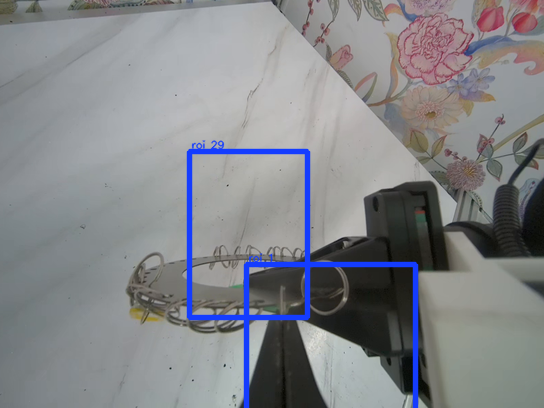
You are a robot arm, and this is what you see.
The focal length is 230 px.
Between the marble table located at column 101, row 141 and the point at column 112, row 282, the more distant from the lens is the marble table located at column 101, row 141.
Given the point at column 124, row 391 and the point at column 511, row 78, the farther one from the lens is the point at column 511, row 78.
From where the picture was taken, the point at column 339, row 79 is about 23.1 inches away.
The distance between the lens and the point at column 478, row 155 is 21.7 inches.
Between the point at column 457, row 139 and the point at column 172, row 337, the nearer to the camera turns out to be the point at column 172, row 337.
